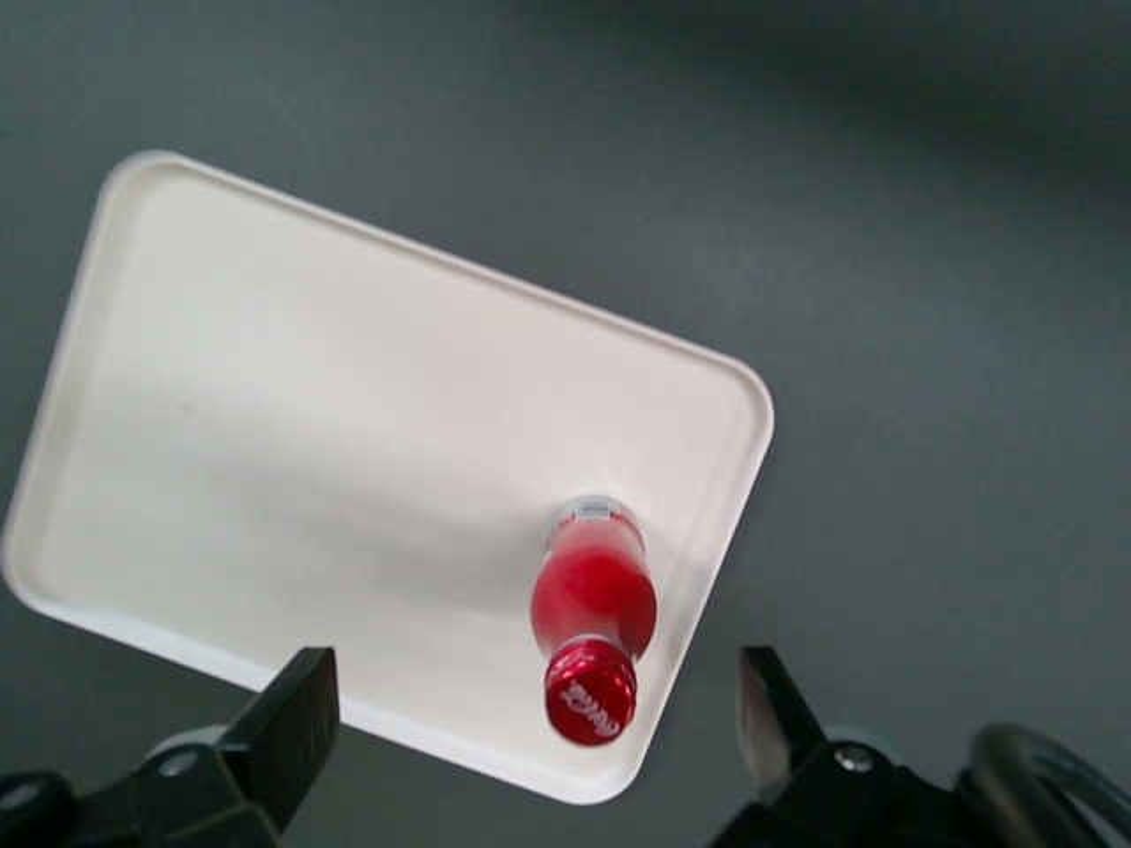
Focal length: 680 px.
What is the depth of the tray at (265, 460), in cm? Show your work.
True span ≈ 37.9 cm
Opposite edges: (51, 363), (703, 601)
Apparent span = √((703 − 51)² + (601 − 363)²) = 694 px
Depth = focal length × true span ÷ apparent span = 680 × 37.9 ÷ 694 = 37.1 cm
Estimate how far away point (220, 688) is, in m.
0.383
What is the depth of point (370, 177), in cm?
35.7
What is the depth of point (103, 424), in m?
0.369
